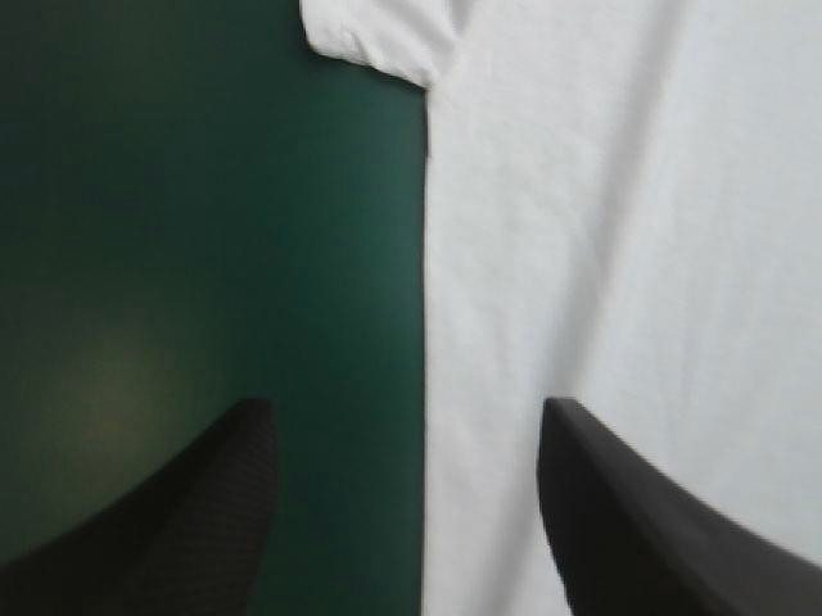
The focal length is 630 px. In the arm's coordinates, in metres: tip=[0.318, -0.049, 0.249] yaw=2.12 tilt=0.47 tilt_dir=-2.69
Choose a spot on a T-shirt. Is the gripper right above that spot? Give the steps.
T-shirt: pixel (617, 257)
Where the gripper would land: (393, 384)
Offset right in the image ~ 0.101 m
Offset up in the image ~ 0.054 m
Image right, in the arm's axes = (cos(yaw), sin(yaw)) = (cos(2.12), sin(2.12)) = (-0.522, 0.853)
Image up, in the arm's axes = (-sin(yaw), cos(yaw)) = (-0.853, -0.522)
Move = offset right * image right + offset up * image up = 0.101 * (-0.522, 0.853) + 0.054 * (-0.853, -0.522) = (-0.099, 0.058) m
New position = tip + move = (0.318, -0.049) + (-0.099, 0.058) = (0.219, 0.009) m
Length of the move = sqrt((-0.099)**2 + 0.058**2) = 0.115 m
Lined up (within 0.02 m)? 0.115 >= 0.02, so no
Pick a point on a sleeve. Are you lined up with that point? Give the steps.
Sleeve: pixel (379, 37)
Where the gripper would land: (393, 384)
Offset right in the image ~ -0.002 m
Offset up in the image ~ 0.164 m
Image right, in the arm's axes = (cos(yaw), sin(yaw)) = (cos(2.12), sin(2.12)) = (-0.522, 0.853)
Image up, in the arm's axes = (-sin(yaw), cos(yaw)) = (-0.853, -0.522)
Move = offset right * image right + offset up * image up = -0.002 * (-0.522, 0.853) + 0.164 * (-0.853, -0.522) = (-0.139, -0.087) m
New position = tip + move = (0.318, -0.049) + (-0.139, -0.087) = (0.179, -0.136) m
Length of the move = sqrt((-0.139)**2 + (-0.087)**2) = 0.164 m
Lined up (within 0.02 m)? 0.164 >= 0.02, so no
